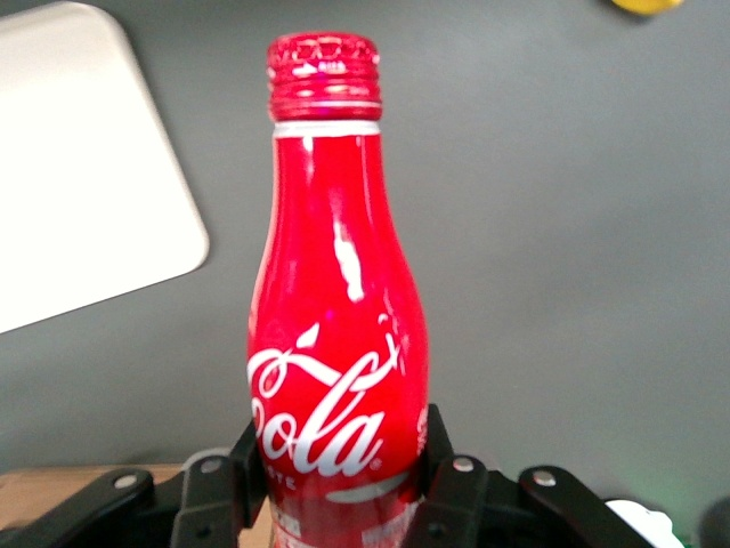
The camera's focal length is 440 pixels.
I'm trying to figure out if the spot at pixel column 361, row 341 or the spot at pixel column 7, row 354 is closer to the camera. Which?

The spot at pixel column 361, row 341.

What distance is there between the spot at pixel column 89, row 473 and the bottle at column 339, row 321 (millimetres)?

Approx. 556 mm.

Tell which is farther away: the spot at pixel column 519, row 258 or the bottle at column 339, row 321.

The spot at pixel column 519, row 258.

Under 800 mm from the camera, the spot at pixel column 176, row 86?

Yes.

